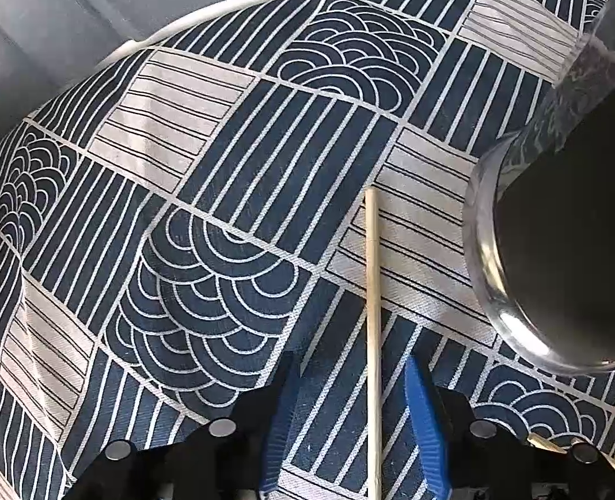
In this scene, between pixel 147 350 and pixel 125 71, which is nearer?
pixel 147 350

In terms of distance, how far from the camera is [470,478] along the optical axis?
0.06 meters

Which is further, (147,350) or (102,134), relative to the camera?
(102,134)

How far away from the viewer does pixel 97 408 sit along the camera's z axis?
12.8cm

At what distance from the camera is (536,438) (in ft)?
0.33

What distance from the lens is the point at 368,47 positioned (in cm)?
15.7

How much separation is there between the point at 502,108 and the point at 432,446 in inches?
5.83

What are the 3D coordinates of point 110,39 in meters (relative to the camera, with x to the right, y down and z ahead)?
(-0.127, -0.133, 0.169)

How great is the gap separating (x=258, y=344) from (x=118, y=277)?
0.07 m

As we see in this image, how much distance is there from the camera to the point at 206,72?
16.5cm

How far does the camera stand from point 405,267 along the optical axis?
0.13 metres

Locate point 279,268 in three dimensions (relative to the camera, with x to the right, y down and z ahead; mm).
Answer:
(-11, 7, 134)

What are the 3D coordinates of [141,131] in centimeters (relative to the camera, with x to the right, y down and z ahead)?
(-8.6, -6.1, 16.1)

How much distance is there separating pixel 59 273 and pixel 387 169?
164 millimetres

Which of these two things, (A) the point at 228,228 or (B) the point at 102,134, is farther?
(B) the point at 102,134

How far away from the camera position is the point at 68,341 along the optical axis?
0.452ft

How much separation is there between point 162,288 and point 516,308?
0.14 m

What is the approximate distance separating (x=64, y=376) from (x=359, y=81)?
19.7cm

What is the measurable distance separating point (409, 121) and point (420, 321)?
0.09m

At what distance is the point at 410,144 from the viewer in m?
0.14

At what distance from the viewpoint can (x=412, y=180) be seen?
5.36 inches
